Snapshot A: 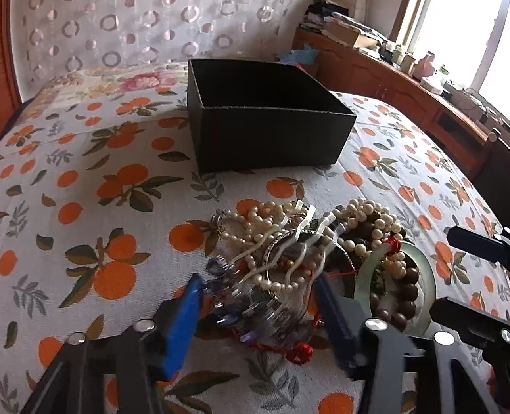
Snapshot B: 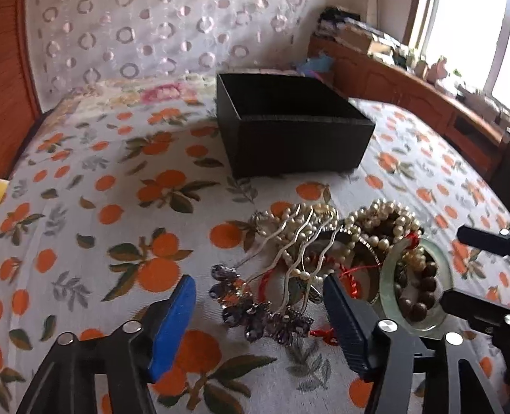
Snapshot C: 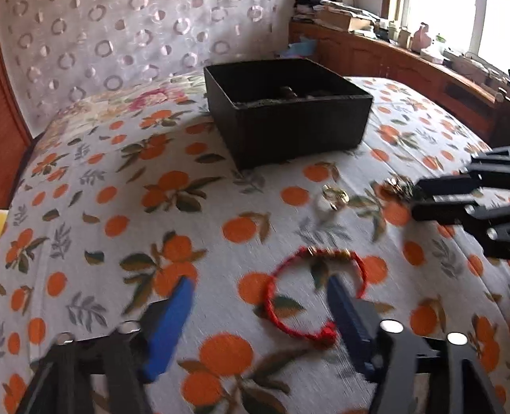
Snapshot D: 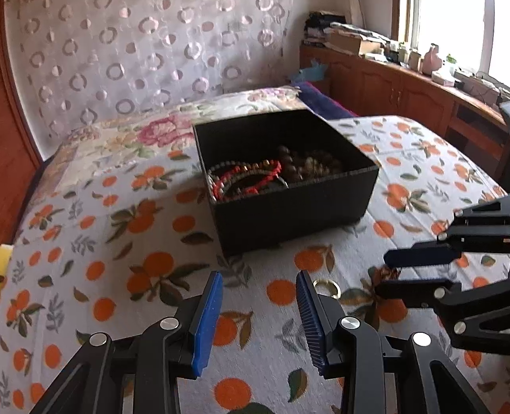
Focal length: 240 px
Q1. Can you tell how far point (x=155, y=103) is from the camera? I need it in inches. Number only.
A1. 70.6

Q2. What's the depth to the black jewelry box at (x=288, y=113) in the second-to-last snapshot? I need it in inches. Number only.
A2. 6.7

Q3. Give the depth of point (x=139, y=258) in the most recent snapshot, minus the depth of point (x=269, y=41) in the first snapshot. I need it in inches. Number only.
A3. -64.2

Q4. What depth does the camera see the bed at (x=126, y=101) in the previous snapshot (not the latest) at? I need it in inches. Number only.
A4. 39.1

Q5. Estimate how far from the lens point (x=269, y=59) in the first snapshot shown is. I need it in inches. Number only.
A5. 76.9

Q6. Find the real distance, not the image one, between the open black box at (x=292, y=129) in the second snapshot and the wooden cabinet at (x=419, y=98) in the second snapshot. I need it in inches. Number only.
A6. 56.7

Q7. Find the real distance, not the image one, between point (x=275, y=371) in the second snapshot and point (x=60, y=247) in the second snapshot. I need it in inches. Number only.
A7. 6.8

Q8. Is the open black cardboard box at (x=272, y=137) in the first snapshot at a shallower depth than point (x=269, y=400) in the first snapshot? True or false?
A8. False

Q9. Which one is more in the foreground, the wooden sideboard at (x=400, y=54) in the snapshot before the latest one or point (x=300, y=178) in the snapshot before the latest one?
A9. point (x=300, y=178) in the snapshot before the latest one

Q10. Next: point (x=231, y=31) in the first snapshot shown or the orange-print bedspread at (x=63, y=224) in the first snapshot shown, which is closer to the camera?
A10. orange-print bedspread at (x=63, y=224) in the first snapshot shown

